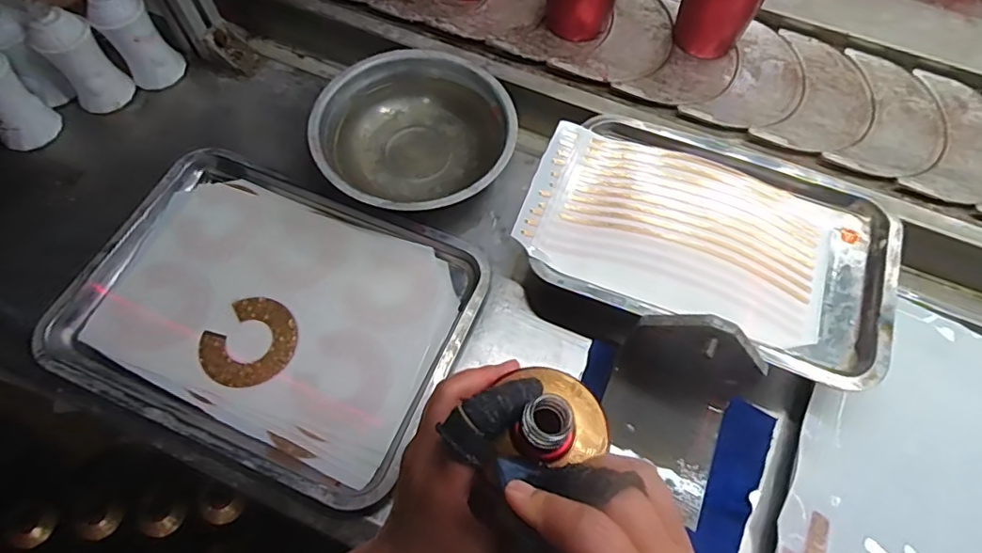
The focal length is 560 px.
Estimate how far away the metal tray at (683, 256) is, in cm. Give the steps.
Edges: (534, 172), (896, 303)
Real span ≈ 34.5 cm
Span in the image = √((896 - 534)² + (303 - 172)²) = 385 px
Depth = focal length × real span / span in the image = 560 × 34.5 / 385 = 50.2 cm
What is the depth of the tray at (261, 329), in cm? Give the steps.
Edges: (42, 314), (394, 484)
Real span ≈ 35.9 cm
Span in the image = √((394 - 42)² + (484 - 314)²) = 391 px
Depth = focal length × real span / span in the image = 560 × 35.9 / 391 = 51.4 cm
